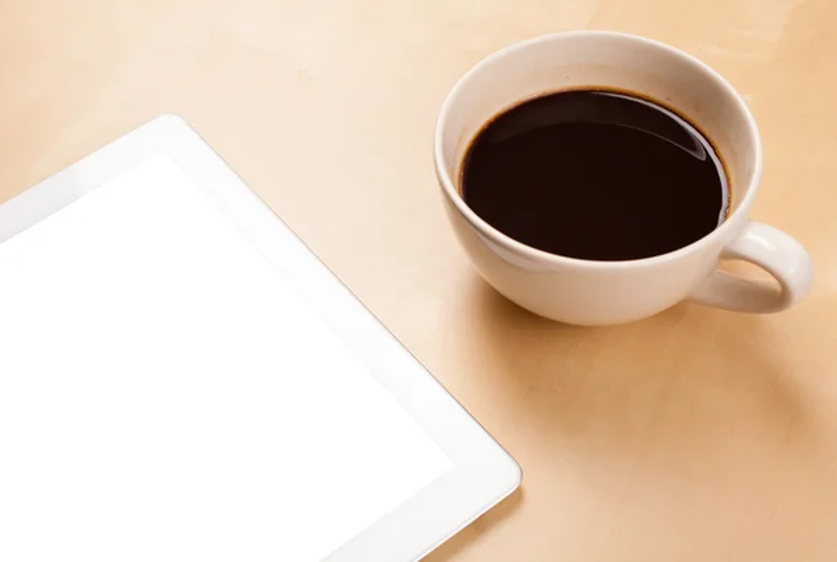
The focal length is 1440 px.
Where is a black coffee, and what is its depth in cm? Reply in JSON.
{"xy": [594, 177], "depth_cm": 44.8}
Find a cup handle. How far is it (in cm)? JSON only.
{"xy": [767, 260], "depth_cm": 41.1}
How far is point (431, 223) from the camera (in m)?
0.49
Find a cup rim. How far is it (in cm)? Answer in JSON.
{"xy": [557, 257], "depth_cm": 40.2}
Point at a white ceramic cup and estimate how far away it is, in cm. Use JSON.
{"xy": [638, 275], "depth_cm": 40.2}
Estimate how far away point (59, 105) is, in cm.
54.2
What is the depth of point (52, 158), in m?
0.52
